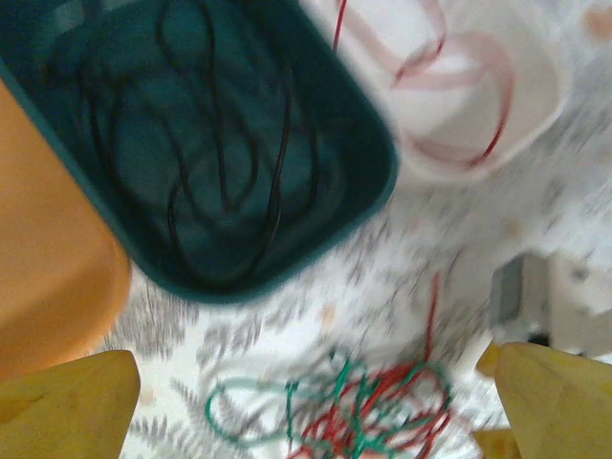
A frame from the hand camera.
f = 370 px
- What depth would a depth sensor at the camera report for the smooth teal tray at <358, 163> (millimetres)? Return JSON.
- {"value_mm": 257}
- how far left-right is the smooth teal tray at <358, 163> relative to the hand
(Unit: millimetres) Return JSON. Use signs: + is right.
- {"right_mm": 31}
- Tell me which way, left or right, the TCP should go for the orange bin at <64, 267>. Return JSON.
- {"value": "left"}
- If the end effector should aim straight at the teal bin at <213, 128>, what in-plane move is needed (millimetres)? Return JSON. Use signs: + is right and up.
- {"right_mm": -70, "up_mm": 22}
- By how much should the gripper move forward to bring its tips level with the orange bin at <64, 267> (millimetres)? Return JSON.
- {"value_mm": 126}
